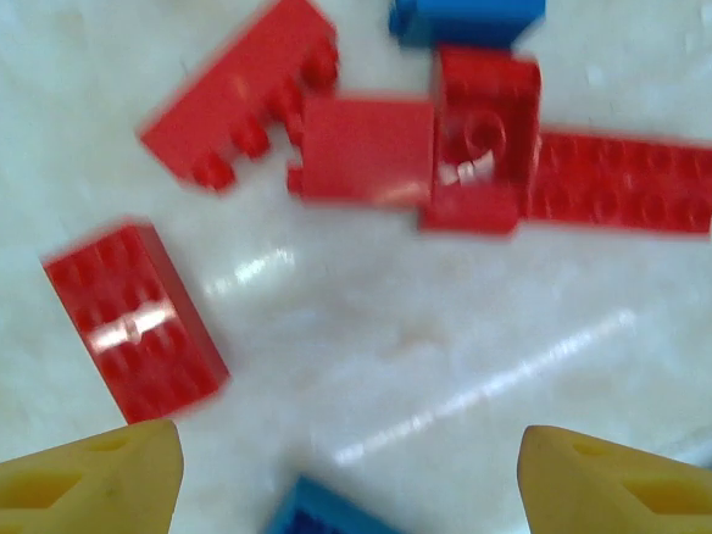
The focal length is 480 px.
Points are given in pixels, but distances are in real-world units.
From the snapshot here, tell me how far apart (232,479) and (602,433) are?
141 mm

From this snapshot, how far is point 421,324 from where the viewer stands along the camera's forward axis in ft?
0.575

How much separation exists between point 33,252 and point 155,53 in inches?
3.21

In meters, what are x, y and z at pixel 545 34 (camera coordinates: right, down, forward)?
(0.068, -0.083, 0.172)

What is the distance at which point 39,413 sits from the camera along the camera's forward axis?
167 millimetres

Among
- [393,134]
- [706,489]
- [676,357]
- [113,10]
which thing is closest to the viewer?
[706,489]

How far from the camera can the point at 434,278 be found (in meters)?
0.175

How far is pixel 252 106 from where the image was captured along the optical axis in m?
0.136

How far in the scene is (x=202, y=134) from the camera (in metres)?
0.136

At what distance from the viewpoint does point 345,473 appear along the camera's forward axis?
17.6 cm

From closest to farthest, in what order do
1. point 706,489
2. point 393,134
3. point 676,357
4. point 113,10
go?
point 706,489 < point 393,134 < point 113,10 < point 676,357

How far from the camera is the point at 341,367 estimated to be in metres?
0.174

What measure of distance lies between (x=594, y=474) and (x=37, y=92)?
0.193 metres

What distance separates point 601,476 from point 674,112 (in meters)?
0.160

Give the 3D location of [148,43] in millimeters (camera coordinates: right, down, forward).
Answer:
(-71, -77, 163)

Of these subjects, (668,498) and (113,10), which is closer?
(668,498)

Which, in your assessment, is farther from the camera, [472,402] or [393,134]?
[472,402]

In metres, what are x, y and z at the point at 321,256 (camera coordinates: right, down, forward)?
(-0.012, -0.004, 0.171)

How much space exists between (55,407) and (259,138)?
0.121m

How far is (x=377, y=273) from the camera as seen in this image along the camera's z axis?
0.173 metres

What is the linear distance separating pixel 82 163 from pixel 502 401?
173 millimetres

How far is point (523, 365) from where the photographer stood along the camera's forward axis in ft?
0.586

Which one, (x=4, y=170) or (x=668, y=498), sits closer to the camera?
(x=668, y=498)
